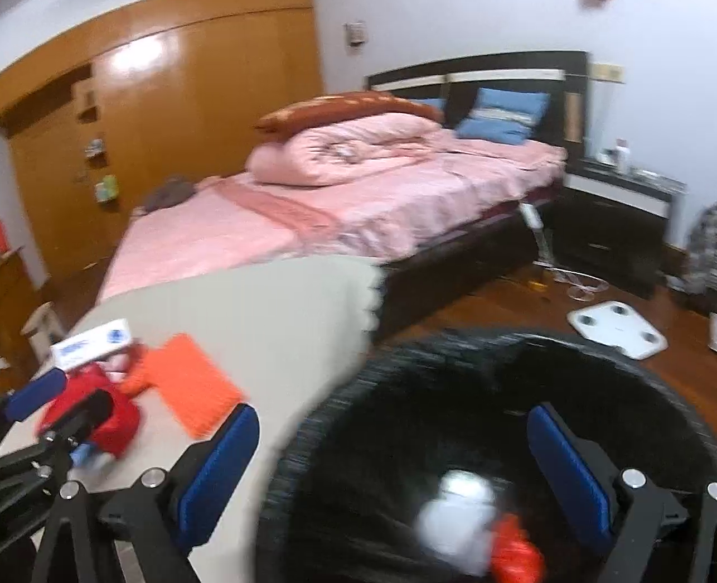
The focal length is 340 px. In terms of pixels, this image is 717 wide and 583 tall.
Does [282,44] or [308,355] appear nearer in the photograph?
[308,355]

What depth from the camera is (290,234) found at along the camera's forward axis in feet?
2.860

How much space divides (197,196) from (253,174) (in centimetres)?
40.9

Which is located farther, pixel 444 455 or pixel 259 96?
pixel 259 96

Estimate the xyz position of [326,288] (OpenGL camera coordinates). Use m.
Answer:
(-0.042, 0.004, -0.447)

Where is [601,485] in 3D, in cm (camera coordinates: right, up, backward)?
(5.6, -4.5, -5.5)

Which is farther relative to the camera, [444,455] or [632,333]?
[632,333]

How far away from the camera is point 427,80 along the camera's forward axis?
1981 mm

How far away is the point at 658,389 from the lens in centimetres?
18.6

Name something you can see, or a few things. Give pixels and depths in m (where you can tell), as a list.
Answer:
- white wad (458,519)
- white scale (616,329): 0.912 m
- black bin (672,396): 0.174 m
- red scrap (519,563)

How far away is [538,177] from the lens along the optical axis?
4.207ft

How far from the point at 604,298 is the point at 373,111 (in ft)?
3.819

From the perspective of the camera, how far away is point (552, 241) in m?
1.345

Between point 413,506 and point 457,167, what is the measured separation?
48.50 inches

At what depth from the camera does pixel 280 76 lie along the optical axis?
2.905 metres

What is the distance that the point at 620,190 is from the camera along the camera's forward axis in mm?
968

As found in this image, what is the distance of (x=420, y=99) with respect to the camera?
2099 mm

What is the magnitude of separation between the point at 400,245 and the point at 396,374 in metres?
0.806
